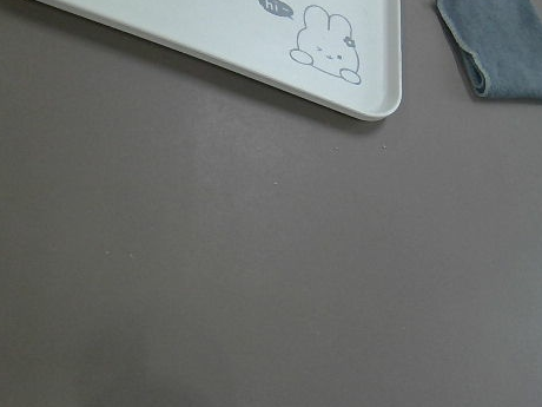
Operator: point column 451, row 276 vs point column 486, row 51, which is further away
Robot: point column 486, row 51
Operator: how far point column 293, row 186 from point column 40, row 33
Robot: about 18 cm
Operator: what is distance of point column 293, row 186 to the camera
Robot: about 36 cm
Operator: Checking: how far is point column 40, row 33 from my camera right now?
Robot: about 33 cm
